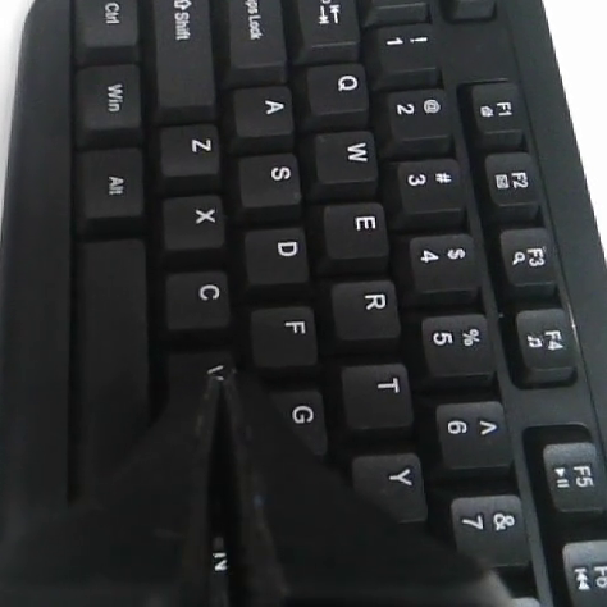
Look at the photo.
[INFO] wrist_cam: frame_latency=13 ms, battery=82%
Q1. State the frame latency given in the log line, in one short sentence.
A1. The frame latency is 13 ms.

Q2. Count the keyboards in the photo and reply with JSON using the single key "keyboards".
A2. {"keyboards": 1}

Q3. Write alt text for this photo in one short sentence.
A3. A dark gripper reaches over a black keyboard with white lettering, seen turned on its side.

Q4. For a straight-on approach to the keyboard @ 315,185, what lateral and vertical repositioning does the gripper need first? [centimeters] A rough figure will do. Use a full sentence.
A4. The in-plane displacement between the gripper axis and the keyboard @ 315,185 amounts to 2 cm right and 4 cm up.

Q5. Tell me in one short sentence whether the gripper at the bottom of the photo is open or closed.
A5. The gripper looks closed or nearly closed, with its dark fingers together.

